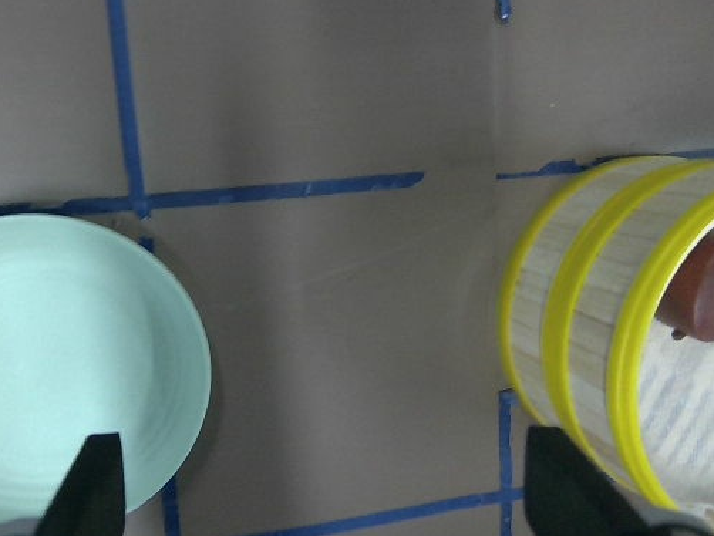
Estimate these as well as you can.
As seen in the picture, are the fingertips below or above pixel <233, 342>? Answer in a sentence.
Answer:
In the picture, the fingertips are below pixel <233, 342>.
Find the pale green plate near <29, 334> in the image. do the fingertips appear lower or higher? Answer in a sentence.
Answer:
In the image, the fingertips appear lower than the pale green plate near <29, 334>.
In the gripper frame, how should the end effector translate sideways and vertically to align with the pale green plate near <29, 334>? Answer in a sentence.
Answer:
Move the gripper 16.1 centimetres to the left and 4.5 centimetres down.
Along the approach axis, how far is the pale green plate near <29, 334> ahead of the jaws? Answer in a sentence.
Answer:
It's 23.9 centimetres.
